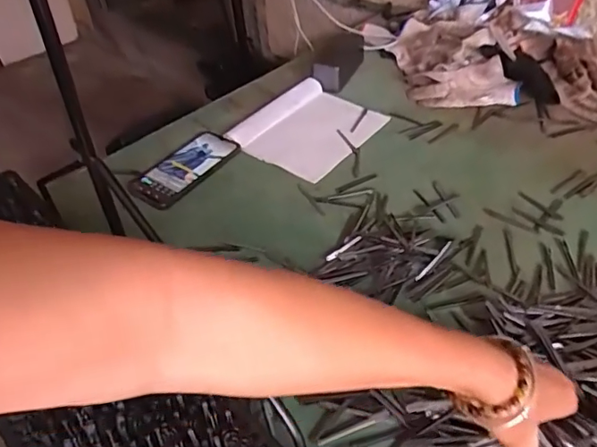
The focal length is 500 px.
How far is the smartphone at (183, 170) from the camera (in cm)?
71.1
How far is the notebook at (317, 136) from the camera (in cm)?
77.0
